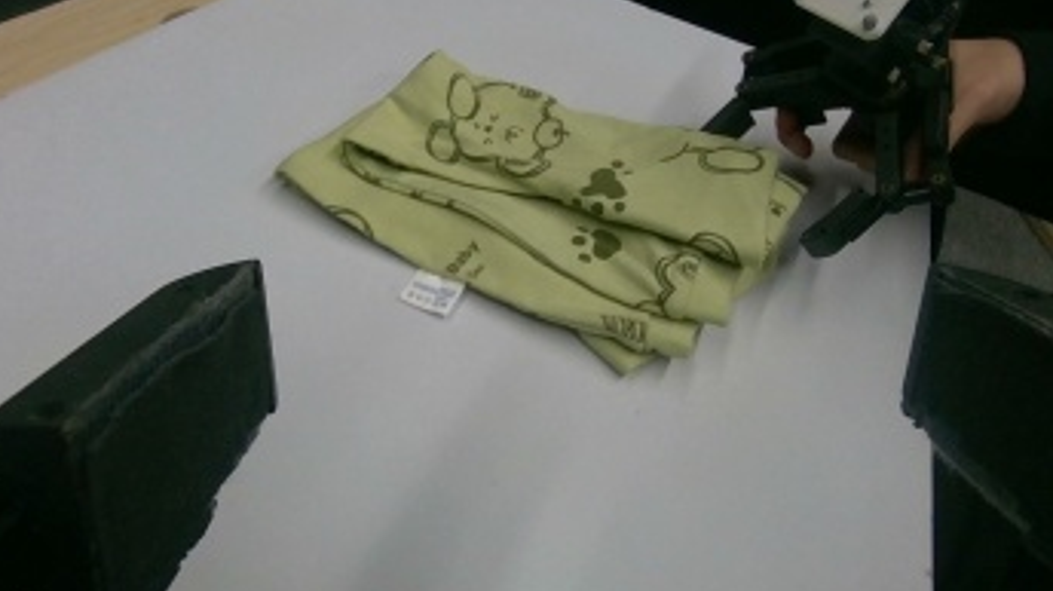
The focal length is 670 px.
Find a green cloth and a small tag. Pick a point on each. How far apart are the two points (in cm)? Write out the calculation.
Green cloth: at (607, 218), depth ≈ 34.1 cm
Small tag: at (433, 295), depth ≈ 31.3 cm
Gap in the image plane ≈ 9.3 cm
Depth gap = 34.1 - 31.3 = 2.8 cm
Distance = sqrt(gap in the image plane^2 + depth gap^2) = sqrt(9.3^2 + 2.8^2) = 9.7 cm
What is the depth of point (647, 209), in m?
0.34
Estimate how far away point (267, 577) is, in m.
0.22
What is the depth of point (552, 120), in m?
0.39
